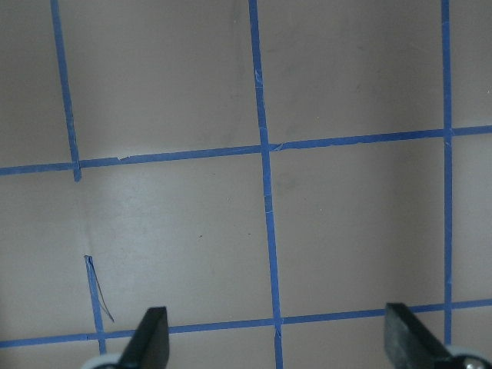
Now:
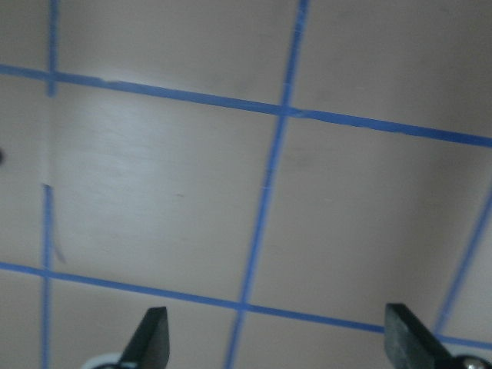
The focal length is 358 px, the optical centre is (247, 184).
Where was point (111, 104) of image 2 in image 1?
[129, 176]
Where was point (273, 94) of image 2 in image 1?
[253, 138]
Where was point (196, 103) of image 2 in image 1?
[195, 159]
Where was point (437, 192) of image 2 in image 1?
[404, 181]
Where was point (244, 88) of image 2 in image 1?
[230, 138]
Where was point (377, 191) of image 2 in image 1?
[356, 193]
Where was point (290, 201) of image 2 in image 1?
[289, 218]
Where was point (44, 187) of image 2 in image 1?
[86, 257]
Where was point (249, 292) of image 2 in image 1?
[279, 306]
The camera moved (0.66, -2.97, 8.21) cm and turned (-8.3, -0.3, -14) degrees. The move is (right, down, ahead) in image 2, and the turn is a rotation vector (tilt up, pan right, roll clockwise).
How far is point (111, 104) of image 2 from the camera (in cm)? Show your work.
Match in image 1: (129, 176)
Lens distortion: small
Corrected for the turn = (129, 176) rotated by (8.3, 0.3, 14) degrees = (141, 95)
Disparity in x = 141 - 111 = 30 px
Pixels from centre = 141 - 247 = -106 px
Depth = (focal length * move right - pixels from centre * move ahead) / disparity = (358 * 0.66 - (-106) * 8.21) / 30 = (236.28 - (-870.26)) / 30 = 1106.54 / 30 = 36.9 cm
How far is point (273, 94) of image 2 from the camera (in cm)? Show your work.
Match in image 1: (253, 138)
Lens distortion: small
Corrected for the turn = (253, 138) rotated by (8.3, 0.3, 14) degrees = (273, 88)
Disparity in y = 88 - 94 = -6 px, too small to triangulate
Estimated depth ~ 36.6 cm
